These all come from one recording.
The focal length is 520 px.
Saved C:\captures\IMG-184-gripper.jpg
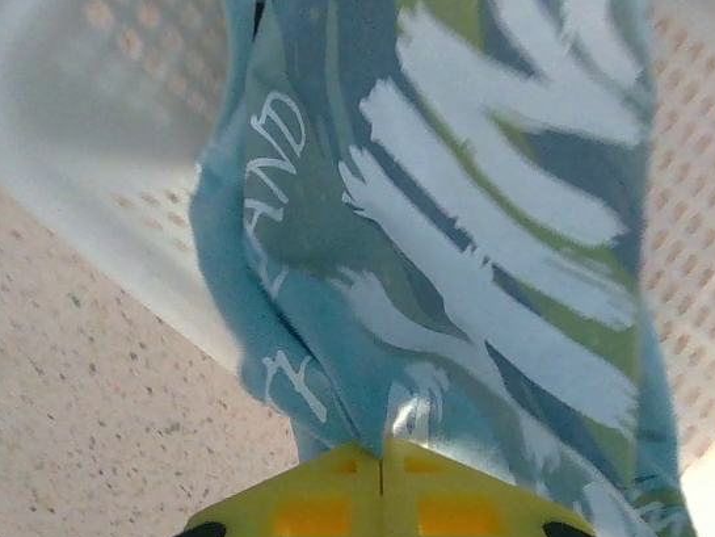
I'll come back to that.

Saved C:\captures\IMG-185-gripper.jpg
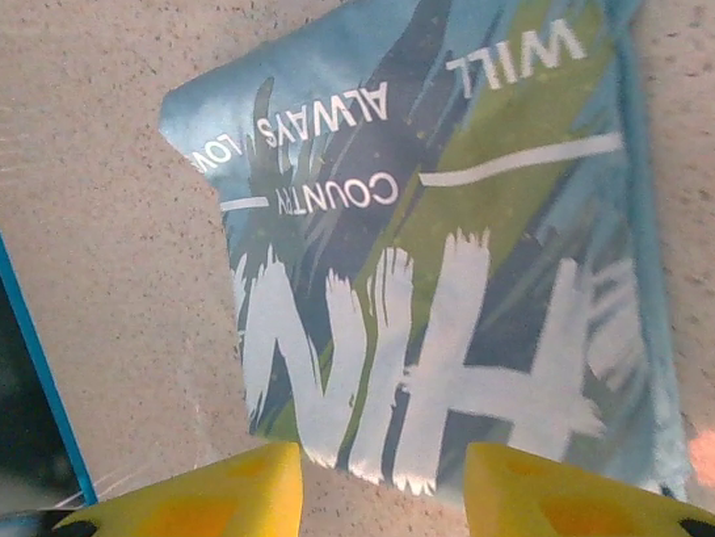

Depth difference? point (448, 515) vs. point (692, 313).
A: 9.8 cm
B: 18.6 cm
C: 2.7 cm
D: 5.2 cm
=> A
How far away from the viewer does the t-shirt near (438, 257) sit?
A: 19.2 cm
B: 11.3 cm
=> A
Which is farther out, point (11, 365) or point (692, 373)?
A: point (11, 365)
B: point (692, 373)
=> A
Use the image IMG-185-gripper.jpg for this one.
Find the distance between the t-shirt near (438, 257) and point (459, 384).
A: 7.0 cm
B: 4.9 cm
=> B
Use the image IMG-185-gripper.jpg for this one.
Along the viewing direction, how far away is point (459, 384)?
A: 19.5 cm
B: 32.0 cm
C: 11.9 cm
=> A
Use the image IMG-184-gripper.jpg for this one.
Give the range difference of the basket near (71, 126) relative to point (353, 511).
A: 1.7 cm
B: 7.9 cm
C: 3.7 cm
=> B
